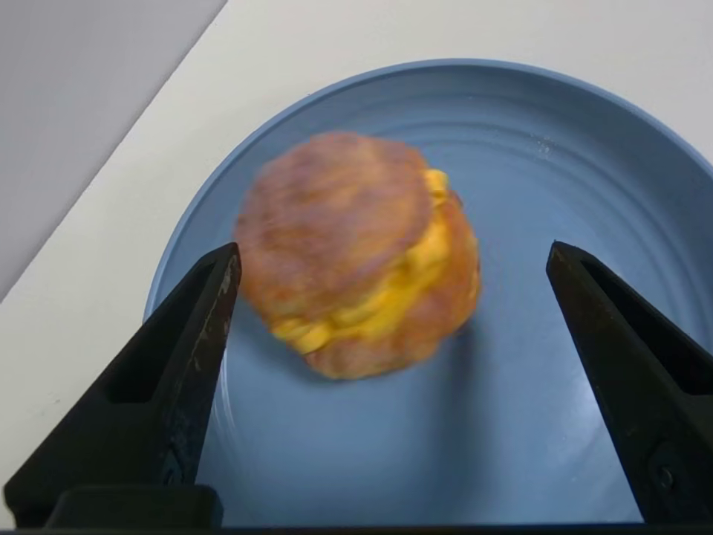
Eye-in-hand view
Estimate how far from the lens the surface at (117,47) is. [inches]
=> 8.4 in from the camera.
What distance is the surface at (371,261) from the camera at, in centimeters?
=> The depth is 12.9 cm.
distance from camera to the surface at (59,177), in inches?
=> Looks like 8.6 in.
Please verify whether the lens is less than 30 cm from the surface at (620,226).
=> Yes.
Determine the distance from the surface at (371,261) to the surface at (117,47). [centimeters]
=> ~16.9 cm
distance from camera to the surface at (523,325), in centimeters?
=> It's roughly 16.6 cm from the lens.
